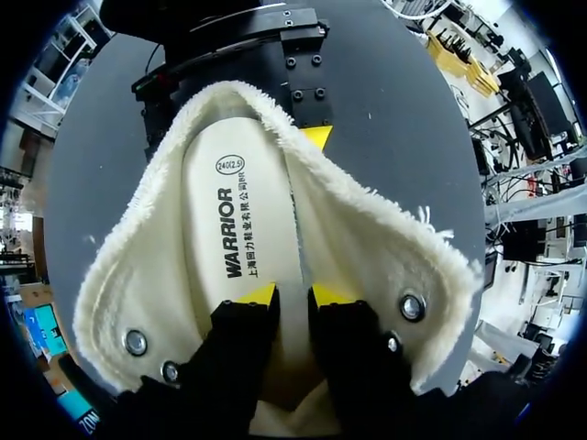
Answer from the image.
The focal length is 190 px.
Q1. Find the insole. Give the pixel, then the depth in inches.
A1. 244,229, 4 in

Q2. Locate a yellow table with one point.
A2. Not visible

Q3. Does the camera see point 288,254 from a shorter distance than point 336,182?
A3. No

